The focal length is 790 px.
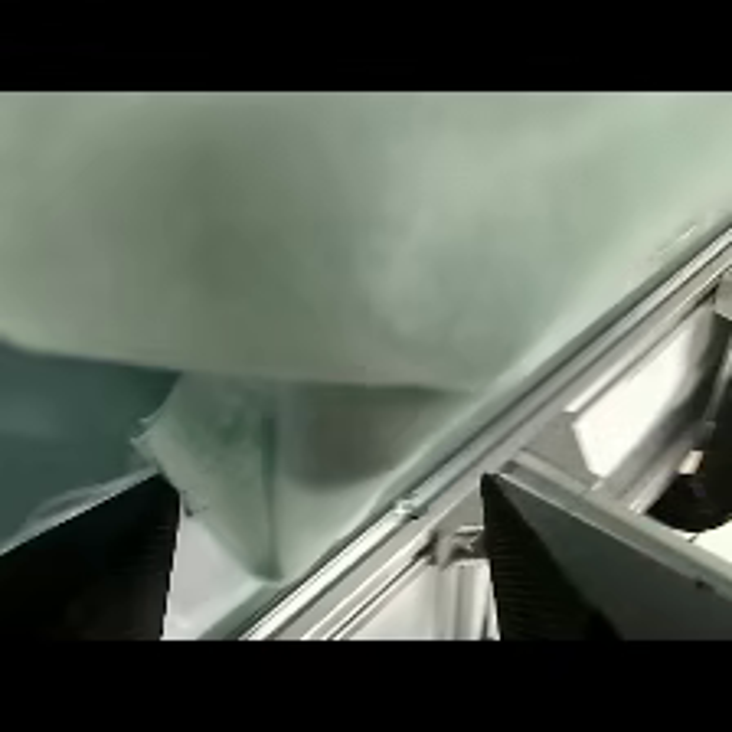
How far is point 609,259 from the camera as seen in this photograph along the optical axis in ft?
0.994

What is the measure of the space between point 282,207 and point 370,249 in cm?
3.4

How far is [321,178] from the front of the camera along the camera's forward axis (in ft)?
0.566

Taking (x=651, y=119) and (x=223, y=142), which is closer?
(x=223, y=142)

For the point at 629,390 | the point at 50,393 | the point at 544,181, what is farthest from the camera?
the point at 629,390

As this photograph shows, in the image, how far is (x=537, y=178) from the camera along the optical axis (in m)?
0.238

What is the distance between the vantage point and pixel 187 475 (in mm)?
179

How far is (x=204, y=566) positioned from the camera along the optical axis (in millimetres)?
201

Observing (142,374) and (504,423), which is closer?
(142,374)

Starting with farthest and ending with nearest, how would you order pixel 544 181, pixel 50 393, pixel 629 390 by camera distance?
pixel 629 390 → pixel 544 181 → pixel 50 393

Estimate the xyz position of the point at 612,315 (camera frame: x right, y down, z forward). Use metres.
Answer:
(0.114, -0.027, 0.330)

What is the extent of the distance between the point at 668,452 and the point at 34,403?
432 mm

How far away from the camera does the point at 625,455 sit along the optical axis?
42.6cm

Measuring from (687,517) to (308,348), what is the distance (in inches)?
16.21

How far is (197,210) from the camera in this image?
0.498ft

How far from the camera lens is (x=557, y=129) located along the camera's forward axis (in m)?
0.235

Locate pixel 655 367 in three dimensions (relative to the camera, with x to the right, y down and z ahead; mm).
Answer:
(161, -6, 401)

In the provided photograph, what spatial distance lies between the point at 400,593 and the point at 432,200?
0.155m

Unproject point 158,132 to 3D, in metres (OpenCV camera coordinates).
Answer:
(-0.032, -0.044, 0.139)

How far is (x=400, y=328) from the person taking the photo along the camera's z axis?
0.710 ft

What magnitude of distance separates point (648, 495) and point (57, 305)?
0.436 metres

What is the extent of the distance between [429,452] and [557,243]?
0.083 meters
